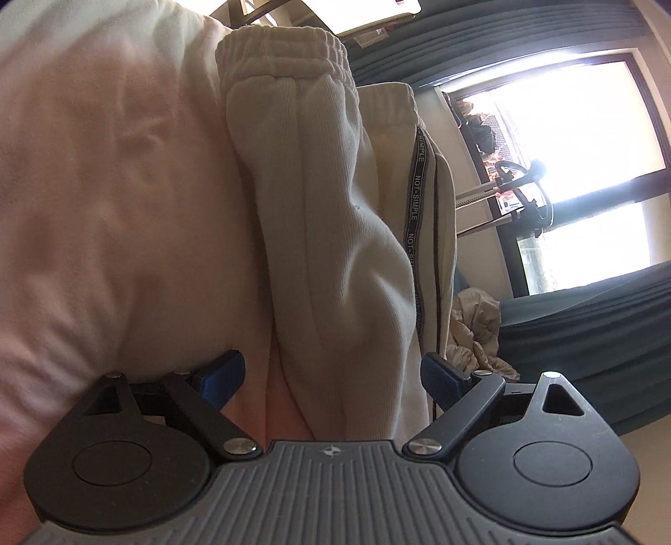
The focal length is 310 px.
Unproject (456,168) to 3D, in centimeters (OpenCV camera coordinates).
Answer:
(62.3, -56.1, 141.6)

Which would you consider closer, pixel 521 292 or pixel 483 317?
pixel 483 317

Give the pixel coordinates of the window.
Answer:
[565, 159]

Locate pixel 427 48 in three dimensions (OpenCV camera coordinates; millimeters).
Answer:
(476, -1150, 1195)

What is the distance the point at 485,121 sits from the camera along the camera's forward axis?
1492mm

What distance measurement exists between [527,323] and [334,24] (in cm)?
159.3

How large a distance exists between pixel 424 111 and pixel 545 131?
740mm

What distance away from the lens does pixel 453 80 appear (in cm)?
127.9

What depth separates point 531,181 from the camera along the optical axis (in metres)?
1.033

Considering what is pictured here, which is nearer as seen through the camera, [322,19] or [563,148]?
[322,19]

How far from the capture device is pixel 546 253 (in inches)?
58.55

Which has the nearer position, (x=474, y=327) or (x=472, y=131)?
(x=474, y=327)

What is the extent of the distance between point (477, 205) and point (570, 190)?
61.9 centimetres

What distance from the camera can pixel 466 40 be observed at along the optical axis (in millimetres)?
1106

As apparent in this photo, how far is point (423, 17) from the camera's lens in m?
1.146

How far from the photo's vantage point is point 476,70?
1189 mm

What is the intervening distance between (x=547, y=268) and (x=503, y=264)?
32.9cm

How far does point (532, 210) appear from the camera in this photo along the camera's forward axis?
1018 millimetres
